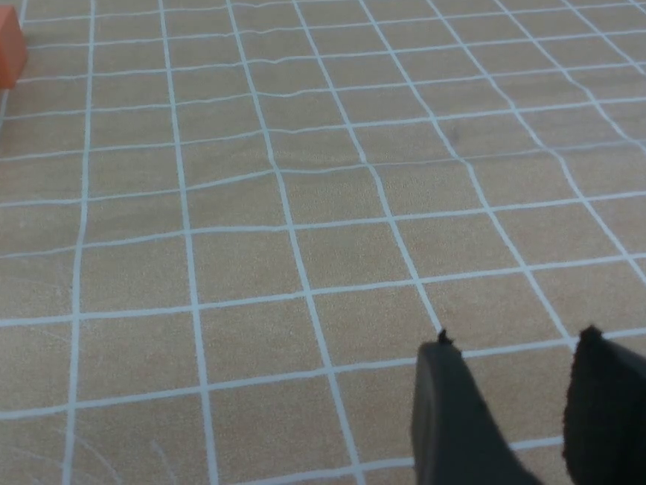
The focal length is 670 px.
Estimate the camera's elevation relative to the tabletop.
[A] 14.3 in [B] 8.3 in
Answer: B
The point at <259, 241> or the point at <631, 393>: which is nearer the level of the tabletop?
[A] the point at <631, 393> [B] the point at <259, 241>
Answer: B
